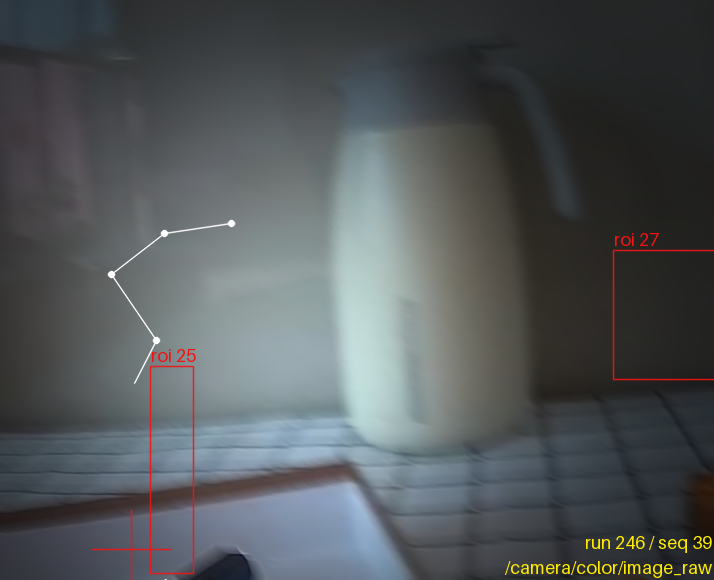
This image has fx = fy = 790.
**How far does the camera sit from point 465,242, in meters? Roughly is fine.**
Roughly 0.51 m.

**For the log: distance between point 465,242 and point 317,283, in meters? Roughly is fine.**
0.17 m

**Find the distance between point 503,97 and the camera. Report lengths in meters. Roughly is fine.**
Its depth is about 0.56 m.

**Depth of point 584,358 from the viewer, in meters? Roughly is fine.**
0.61 m from the camera.

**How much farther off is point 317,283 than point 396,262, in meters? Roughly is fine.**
Roughly 0.14 m.

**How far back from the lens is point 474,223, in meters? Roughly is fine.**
Maybe 0.51 m.

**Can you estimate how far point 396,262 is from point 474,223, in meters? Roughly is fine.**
That's roughly 0.06 m.

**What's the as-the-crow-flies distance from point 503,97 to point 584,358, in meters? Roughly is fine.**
Approximately 0.22 m.

